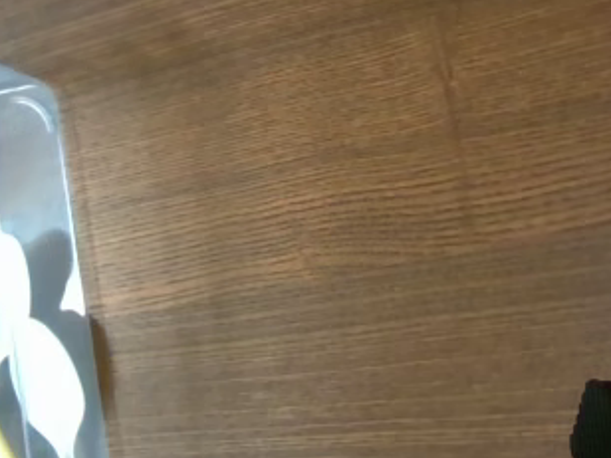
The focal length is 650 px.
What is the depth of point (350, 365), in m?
0.283
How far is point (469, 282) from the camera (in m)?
0.271
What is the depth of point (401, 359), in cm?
27.7
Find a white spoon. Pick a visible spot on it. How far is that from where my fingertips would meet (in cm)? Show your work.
Where the fingertips would meet: pixel (260, 408), depth ≈ 9.5 cm
White spoon: pixel (0, 292), depth ≈ 32.9 cm
Ahead = object depth - fingertip depth = 32.9 - 9.5 = 23.4 cm
Right of the fingertips ≈ -13.4 cm
Down from the fingertips ≈ 2.7 cm
Straight-line distance = √(ahead² + right² + down²) = √(23.4² + (-13.4)² + 2.7²) = 27.1 cm
